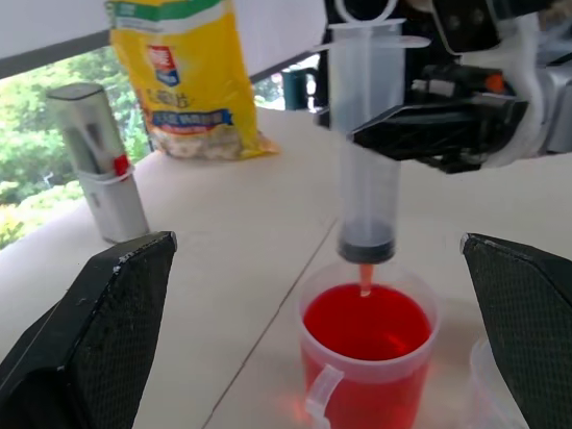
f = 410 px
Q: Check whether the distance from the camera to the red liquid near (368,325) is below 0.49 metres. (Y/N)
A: Y.
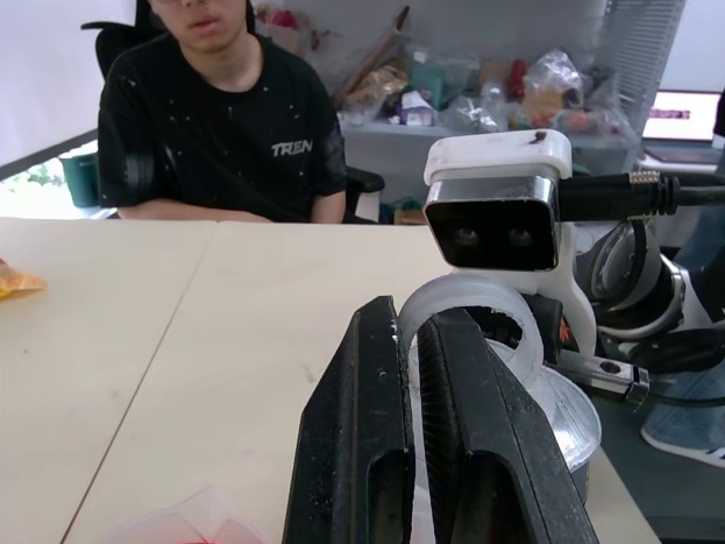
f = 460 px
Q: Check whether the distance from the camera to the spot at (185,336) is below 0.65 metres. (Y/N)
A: Y.
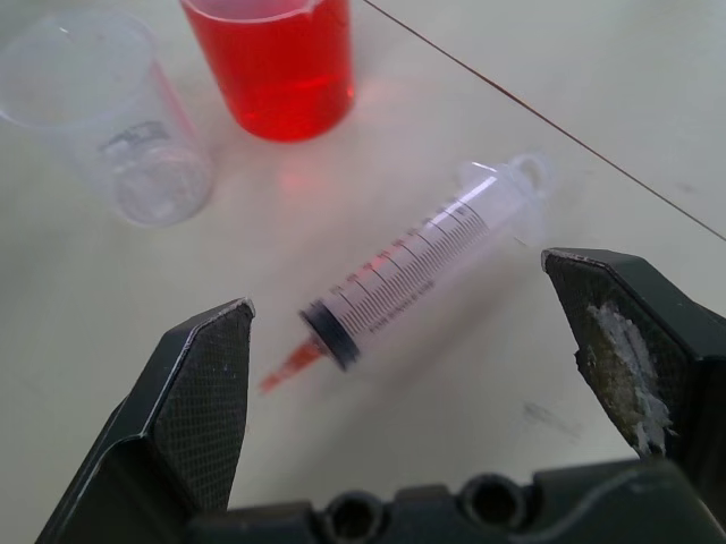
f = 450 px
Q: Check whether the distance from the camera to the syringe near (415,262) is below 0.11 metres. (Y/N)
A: N.
